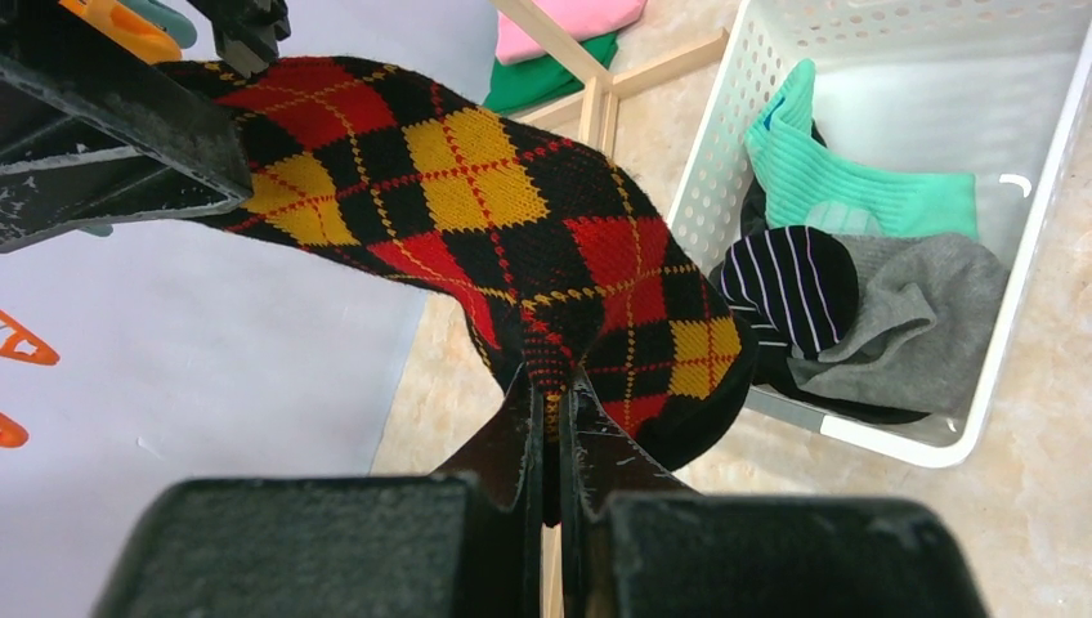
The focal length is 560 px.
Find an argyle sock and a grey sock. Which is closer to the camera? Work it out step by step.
Argyle sock: pixel (444, 198), depth ~ 13.9 cm
Grey sock: pixel (904, 363), depth ~ 30.8 cm
Comparison: 13.9 < 30.8
Closer to the camera: argyle sock
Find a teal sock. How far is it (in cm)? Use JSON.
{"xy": [836, 196], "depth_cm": 35.6}
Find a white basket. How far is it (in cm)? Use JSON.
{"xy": [953, 80], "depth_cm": 37.1}
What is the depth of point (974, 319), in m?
0.272
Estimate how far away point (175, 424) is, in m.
0.606
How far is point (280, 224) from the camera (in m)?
0.152
